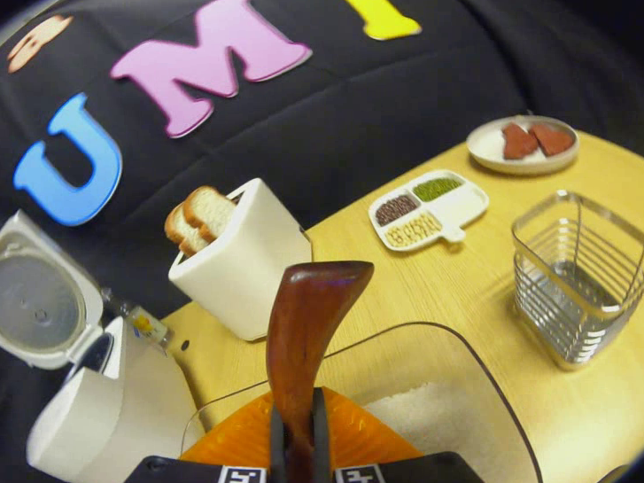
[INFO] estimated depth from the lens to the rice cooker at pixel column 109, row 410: 147 mm
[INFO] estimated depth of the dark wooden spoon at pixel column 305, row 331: 88 mm
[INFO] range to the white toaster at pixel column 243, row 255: 297 mm
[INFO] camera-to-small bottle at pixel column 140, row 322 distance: 477 mm
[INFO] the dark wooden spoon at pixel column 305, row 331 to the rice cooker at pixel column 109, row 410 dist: 221 mm
